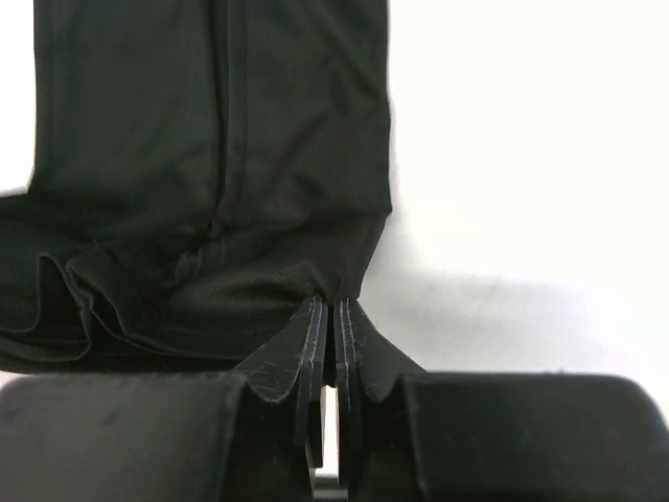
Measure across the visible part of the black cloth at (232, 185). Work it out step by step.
Physical span ~ 22.1 cm
Endpoints: (30, 185), (387, 185)
Span in the image = 387 - 30 = 357 px
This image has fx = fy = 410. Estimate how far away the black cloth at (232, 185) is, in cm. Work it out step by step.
Distance = focal length * physical span / span in the image = 410 * 22.1 / 357 = 25.4 cm
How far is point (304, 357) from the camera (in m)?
0.087
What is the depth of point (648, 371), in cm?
23.9
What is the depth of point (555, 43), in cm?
24.0
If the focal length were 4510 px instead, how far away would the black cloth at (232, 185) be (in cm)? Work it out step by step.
Distance = focal length * physical span / span in the image = 4510 * 22.1 / 357 = 279.2 cm
